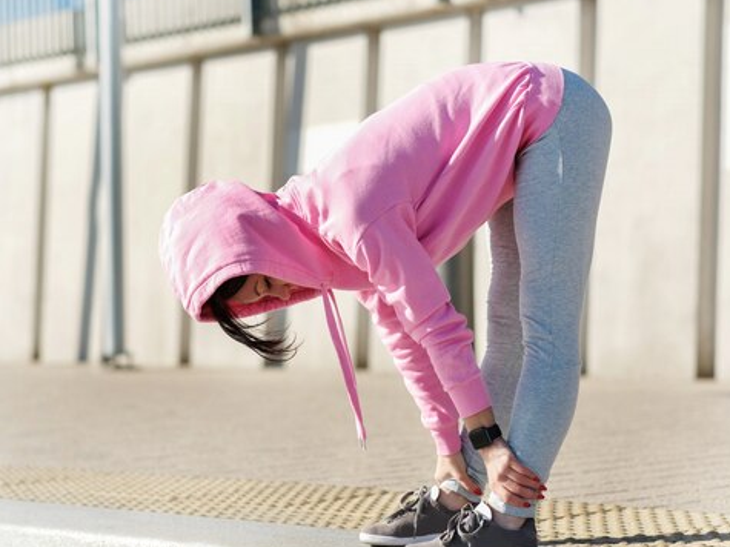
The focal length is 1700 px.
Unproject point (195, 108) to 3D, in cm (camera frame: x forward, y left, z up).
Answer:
(1741, 173, 169)

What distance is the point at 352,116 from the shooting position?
15.6 m

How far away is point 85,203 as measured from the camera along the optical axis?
18.5 meters

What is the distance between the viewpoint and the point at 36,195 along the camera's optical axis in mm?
19261

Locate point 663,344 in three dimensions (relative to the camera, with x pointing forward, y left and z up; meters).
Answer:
(12.92, -2.27, -0.54)

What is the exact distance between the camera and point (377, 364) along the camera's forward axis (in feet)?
50.2

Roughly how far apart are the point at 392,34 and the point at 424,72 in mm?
580

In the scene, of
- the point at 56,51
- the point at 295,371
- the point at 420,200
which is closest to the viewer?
the point at 420,200

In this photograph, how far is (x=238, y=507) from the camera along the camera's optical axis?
4.68 m

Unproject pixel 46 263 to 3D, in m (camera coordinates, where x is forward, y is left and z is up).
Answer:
(19.09, 3.57, 0.11)

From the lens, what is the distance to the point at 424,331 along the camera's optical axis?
11.1 ft

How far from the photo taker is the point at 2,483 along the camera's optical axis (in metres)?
5.51

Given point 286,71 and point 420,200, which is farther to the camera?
point 286,71

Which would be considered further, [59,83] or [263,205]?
[59,83]

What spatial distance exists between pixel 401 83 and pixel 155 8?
3.74m

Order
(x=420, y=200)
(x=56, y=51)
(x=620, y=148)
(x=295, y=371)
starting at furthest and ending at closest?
(x=56, y=51), (x=295, y=371), (x=620, y=148), (x=420, y=200)

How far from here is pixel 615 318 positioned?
13.3m

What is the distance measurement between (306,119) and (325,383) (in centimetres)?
391

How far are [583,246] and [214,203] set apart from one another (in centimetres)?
77

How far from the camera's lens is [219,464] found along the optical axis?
624 cm

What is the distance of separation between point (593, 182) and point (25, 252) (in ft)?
53.7

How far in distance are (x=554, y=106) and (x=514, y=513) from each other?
0.85 meters

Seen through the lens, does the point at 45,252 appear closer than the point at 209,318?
No
